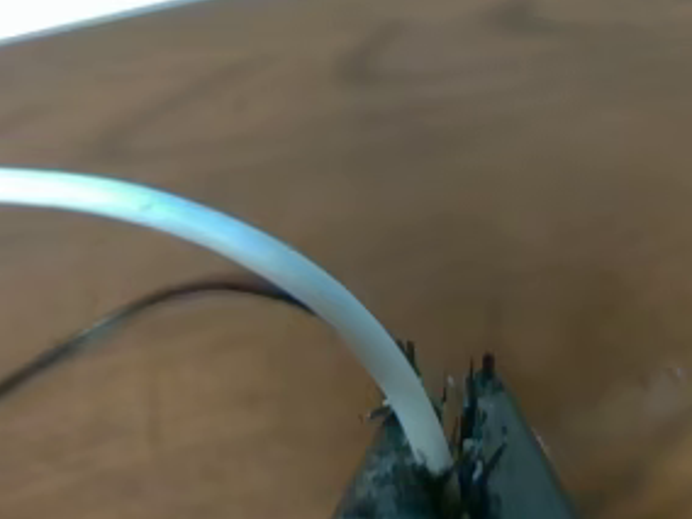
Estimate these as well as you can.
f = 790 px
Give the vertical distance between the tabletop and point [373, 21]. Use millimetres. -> 0 millimeters
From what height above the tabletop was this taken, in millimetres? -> 290 millimeters
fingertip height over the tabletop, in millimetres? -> 195 millimeters
